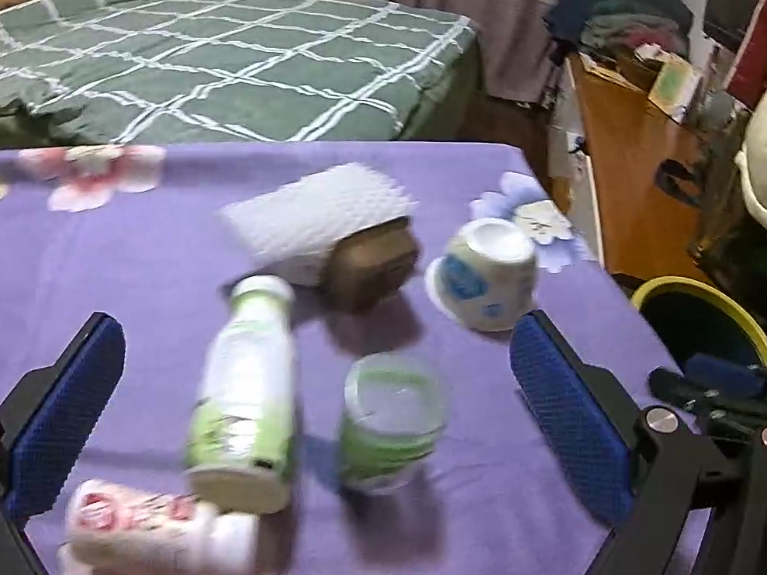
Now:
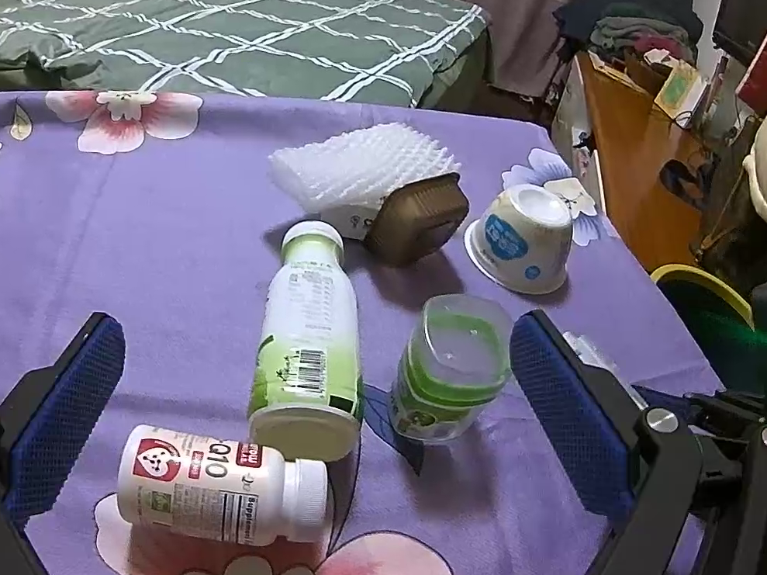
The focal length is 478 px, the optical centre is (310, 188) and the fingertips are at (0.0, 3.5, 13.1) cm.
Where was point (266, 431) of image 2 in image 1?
[201, 486]
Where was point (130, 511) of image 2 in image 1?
[81, 557]
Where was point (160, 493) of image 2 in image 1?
[102, 543]
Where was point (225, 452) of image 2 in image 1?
[160, 507]
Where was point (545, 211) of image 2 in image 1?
[505, 246]
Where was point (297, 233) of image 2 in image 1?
[243, 290]
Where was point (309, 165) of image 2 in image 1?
[257, 218]
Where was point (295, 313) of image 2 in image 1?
[228, 376]
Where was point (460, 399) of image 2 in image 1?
[390, 456]
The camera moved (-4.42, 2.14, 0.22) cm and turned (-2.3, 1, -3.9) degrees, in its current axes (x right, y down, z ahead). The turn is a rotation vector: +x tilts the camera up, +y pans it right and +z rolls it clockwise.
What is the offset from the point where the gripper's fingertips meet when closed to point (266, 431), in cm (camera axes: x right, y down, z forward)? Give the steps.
Same point in image 1: (201, 486)
Lens distortion: too large to triangulate
Depth ≈ 18.7 cm
Right of the camera ≈ -1.9 cm
Down from the camera ≈ 10.5 cm
Offset = (right, down, depth) − fingertips = (-1.9, 10.5, 18.7) − (0.0, 3.5, 13.1) = (-1.9, 7.0, 5.6) cm
If I closed now, would that point be between the fingertips? no
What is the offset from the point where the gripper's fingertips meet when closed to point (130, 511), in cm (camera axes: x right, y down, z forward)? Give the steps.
Same point in image 1: (81, 557)
Lens distortion: too large to triangulate
Depth ≈ 14.8 cm
Right of the camera ≈ -7.2 cm
Down from the camera ≈ 12.8 cm
Offset = (right, down, depth) − fingertips = (-7.2, 12.8, 14.8) − (0.0, 3.5, 13.1) = (-7.2, 9.3, 1.7) cm
If I closed now, would that point be between the fingertips? no
